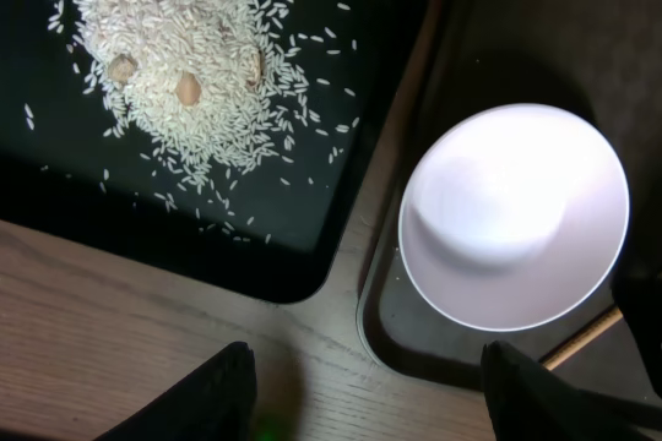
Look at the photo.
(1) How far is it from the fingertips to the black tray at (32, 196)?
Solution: Something like 24.2 centimetres.
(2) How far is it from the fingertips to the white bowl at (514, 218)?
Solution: Something like 17.8 centimetres.
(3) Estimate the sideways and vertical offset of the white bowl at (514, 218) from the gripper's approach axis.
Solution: Shift 9.1 centimetres to the right and 3.4 centimetres down.
